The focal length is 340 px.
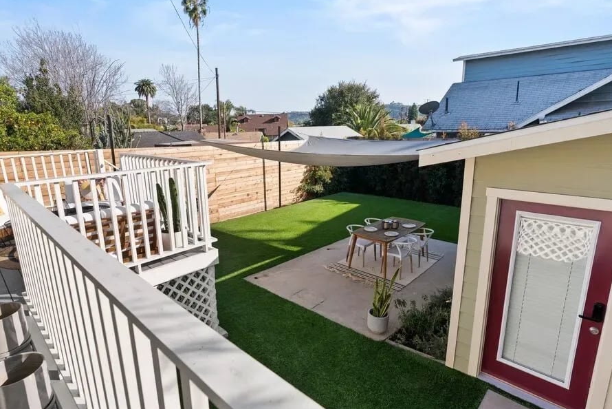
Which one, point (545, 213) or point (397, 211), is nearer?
point (545, 213)

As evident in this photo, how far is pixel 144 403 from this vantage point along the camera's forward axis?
2.89 feet

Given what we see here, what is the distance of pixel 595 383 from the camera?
10.2 ft

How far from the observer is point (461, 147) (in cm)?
344

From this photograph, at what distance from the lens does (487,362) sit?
12.5ft

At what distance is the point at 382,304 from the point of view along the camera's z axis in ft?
15.0

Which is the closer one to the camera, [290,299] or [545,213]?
[545,213]

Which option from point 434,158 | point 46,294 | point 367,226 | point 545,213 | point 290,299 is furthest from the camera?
point 367,226

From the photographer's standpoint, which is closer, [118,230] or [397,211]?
[118,230]

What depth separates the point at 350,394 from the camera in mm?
3567

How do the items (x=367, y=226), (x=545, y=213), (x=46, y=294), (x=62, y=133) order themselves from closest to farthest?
(x=46, y=294) < (x=545, y=213) < (x=367, y=226) < (x=62, y=133)

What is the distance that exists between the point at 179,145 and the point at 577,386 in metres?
9.75

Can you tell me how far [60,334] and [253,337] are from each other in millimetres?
2931

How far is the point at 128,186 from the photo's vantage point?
5.54m

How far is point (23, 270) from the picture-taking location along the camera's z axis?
107 inches

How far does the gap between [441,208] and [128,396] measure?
11231 mm

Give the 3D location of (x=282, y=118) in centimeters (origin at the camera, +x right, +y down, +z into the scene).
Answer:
(-310, -1144, 4414)

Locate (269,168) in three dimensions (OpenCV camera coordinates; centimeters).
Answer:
(-120, -118, 1081)

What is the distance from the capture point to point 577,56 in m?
13.4

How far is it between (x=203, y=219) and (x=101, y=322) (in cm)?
326

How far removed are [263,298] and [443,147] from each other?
3.58 m

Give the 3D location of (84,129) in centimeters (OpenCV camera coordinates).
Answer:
(-982, -332, 1448)

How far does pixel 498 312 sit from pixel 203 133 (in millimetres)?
23781
